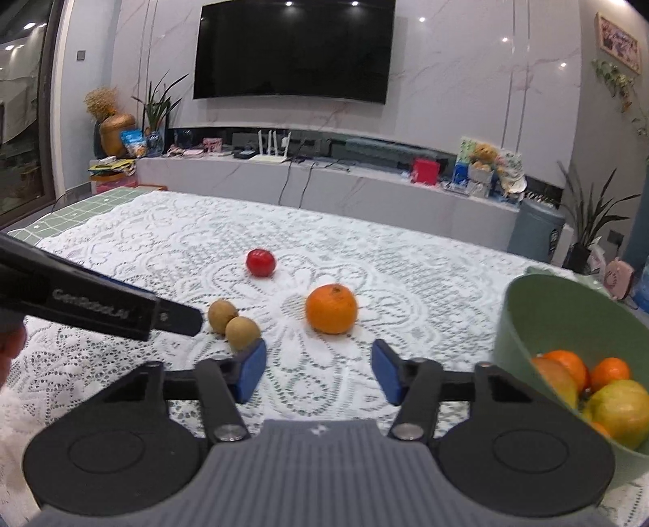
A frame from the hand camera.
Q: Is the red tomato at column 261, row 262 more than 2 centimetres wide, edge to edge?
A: yes
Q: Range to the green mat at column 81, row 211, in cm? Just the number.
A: 48.8
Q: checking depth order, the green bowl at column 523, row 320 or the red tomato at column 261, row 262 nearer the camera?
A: green bowl
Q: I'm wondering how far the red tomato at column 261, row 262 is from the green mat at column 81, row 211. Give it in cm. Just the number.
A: 49.0
